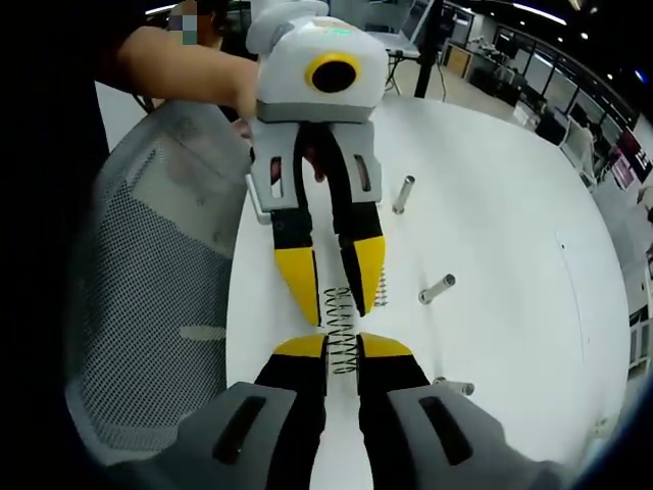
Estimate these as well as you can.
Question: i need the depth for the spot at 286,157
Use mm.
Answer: 120 millimetres

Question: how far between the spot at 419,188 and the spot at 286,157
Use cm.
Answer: 23.6 centimetres

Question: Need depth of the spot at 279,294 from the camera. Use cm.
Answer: 21.5 centimetres

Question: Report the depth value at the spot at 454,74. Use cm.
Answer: 335.5 centimetres

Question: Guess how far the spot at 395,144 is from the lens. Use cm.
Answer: 34.9 centimetres

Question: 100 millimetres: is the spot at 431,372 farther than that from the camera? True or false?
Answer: true

